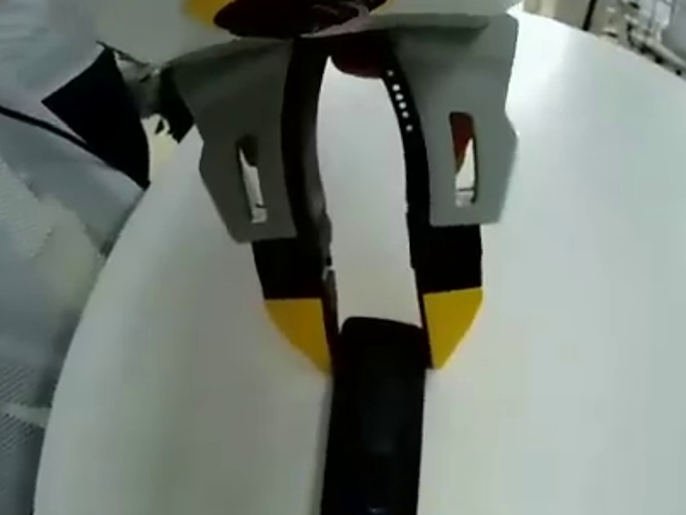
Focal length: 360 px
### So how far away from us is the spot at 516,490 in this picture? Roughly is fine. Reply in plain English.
Close to 11 cm.

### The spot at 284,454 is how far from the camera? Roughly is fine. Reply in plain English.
Somewhere near 14 cm.

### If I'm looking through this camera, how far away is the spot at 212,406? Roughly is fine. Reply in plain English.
15 cm.

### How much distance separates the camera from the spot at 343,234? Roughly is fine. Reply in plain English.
It's roughly 20 cm from the lens.

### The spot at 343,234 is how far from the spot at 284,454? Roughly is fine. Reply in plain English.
About 12 cm, straight-line.

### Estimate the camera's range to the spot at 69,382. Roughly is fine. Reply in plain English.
17 cm, roughly.

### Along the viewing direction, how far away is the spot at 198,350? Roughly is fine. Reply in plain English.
Roughly 17 cm.

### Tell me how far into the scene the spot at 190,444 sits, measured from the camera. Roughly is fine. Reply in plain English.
Roughly 14 cm from the viewpoint.

